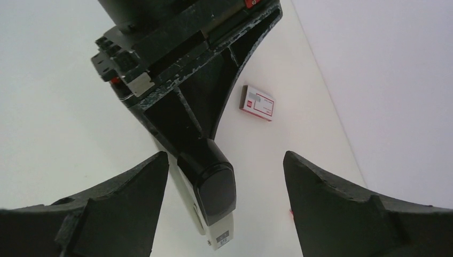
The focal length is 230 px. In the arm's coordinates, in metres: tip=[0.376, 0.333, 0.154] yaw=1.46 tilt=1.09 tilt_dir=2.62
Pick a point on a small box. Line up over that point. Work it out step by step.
Small box: at (257, 101)
Where the gripper would land: (148, 149)
Gap right in the picture ~ 0.170 m
Gap up in the picture ~ 0.072 m
Picture right, in the arm's axes = (cos(yaw), sin(yaw)) = (cos(1.46), sin(1.46)) = (0.111, 0.994)
Picture up, in the arm's axes = (-sin(yaw), cos(yaw)) = (-0.994, 0.111)
Move = gap right * picture right + gap up * picture up = 0.170 * (0.111, 0.994) + 0.072 * (-0.994, 0.111) = (-0.053, 0.177) m
New position = tip + move = (0.376, 0.333) + (-0.053, 0.177) = (0.323, 0.510) m
Distance to move = sqrt((-0.053)**2 + 0.177**2) = 0.185 m
Lined up before moving (within 0.02 m)? 0.185 >= 0.02, so no
